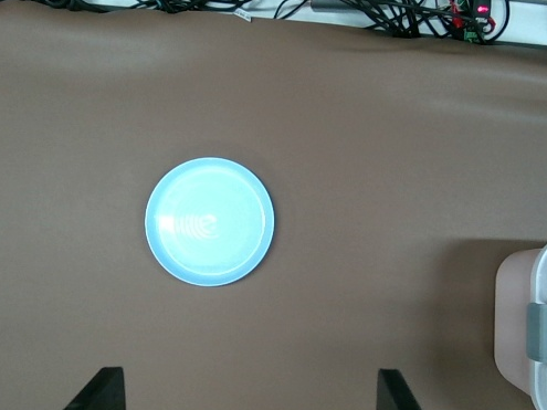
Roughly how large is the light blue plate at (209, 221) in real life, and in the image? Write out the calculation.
Actual span ≈ 18.4 cm
Edge pixels: (145, 222), (273, 222)
Span in pixels = 273 - 145 = 128 px
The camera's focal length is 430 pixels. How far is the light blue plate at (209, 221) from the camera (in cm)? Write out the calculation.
Depth = focal length * actual span / span in pixels = 430 * 18.4 / 128 = 61.8 cm
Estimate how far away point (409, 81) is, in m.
0.652
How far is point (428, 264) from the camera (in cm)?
63.7
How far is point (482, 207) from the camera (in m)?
0.643
